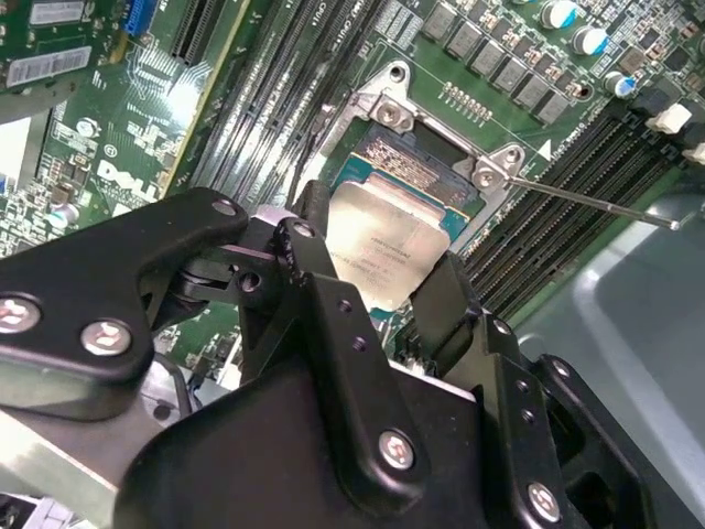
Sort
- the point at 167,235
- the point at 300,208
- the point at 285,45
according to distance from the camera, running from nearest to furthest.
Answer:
the point at 167,235
the point at 300,208
the point at 285,45

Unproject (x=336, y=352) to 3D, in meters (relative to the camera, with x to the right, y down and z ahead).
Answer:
(-0.002, 0.015, 0.073)

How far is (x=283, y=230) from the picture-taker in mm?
111

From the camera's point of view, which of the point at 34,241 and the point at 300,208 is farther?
the point at 34,241

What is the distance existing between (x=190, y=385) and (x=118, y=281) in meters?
0.178

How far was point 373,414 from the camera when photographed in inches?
2.54

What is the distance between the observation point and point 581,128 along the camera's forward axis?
0.168 meters

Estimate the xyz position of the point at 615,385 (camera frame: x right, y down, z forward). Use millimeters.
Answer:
(98, 46, 161)

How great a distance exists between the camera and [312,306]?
83 millimetres

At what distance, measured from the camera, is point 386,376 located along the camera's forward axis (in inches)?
2.90

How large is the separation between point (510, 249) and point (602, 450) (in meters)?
0.112

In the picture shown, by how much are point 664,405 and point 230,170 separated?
0.180m

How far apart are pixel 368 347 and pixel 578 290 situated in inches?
6.22

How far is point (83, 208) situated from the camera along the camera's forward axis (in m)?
0.195

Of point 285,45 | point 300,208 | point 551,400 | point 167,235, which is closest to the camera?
point 167,235

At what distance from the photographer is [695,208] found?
168 mm

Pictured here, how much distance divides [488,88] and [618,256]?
96 mm

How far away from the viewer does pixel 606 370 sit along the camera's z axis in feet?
0.549

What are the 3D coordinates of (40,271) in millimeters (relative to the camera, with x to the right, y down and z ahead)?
(-46, 1, 63)

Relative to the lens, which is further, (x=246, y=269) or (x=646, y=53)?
(x=646, y=53)

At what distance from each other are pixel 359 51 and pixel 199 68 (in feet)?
0.198

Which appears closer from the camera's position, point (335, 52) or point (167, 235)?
point (167, 235)

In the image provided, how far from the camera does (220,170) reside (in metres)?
0.180
